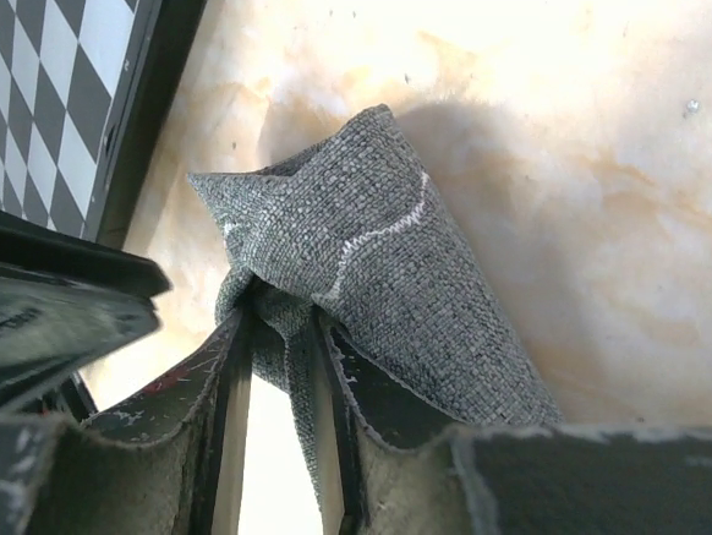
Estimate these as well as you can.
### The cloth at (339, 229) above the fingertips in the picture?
Yes.

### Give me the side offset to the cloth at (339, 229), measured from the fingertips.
Something like 1.3 cm right.

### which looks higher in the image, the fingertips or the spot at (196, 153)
In the image, the spot at (196, 153) appears higher than the fingertips.

